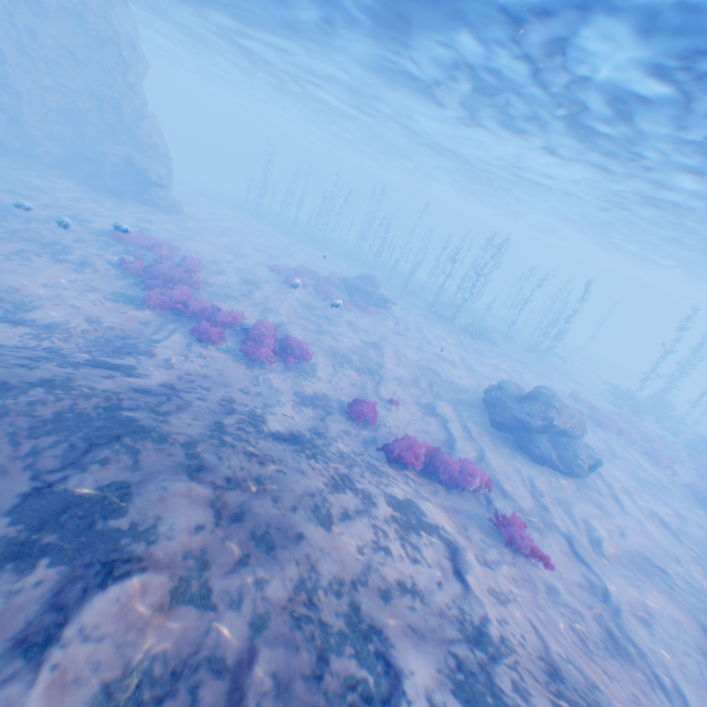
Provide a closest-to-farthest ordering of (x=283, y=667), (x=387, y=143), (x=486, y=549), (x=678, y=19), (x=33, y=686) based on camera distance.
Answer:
(x=33, y=686) < (x=283, y=667) < (x=486, y=549) < (x=678, y=19) < (x=387, y=143)

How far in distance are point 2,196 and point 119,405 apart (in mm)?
18555

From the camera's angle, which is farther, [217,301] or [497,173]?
[497,173]

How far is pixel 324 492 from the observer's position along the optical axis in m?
6.04

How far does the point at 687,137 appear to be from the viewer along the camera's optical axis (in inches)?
524

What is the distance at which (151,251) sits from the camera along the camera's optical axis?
17.3 meters

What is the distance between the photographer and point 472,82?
16.4 m

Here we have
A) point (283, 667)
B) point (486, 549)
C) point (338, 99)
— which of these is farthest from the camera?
point (338, 99)

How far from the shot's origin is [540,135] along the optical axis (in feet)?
62.2

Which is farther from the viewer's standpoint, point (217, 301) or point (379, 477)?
point (217, 301)

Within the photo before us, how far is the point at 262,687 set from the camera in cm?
333

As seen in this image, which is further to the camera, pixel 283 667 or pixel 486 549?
pixel 486 549

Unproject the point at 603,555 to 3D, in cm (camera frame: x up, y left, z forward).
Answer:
(-543, -674, 952)

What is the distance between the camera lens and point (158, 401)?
6914 millimetres

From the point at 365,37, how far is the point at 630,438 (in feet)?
83.1

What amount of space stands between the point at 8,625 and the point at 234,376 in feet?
26.5

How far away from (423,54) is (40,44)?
23.4 m

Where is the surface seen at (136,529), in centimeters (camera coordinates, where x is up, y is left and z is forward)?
(-195, 241, 392)

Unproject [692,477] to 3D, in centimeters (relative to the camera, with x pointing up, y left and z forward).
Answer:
(-679, -1850, 1931)

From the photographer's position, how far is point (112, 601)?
3.30 m

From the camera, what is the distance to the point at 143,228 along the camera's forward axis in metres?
20.7

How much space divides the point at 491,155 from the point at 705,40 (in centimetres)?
1905

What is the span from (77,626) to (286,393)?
808 centimetres
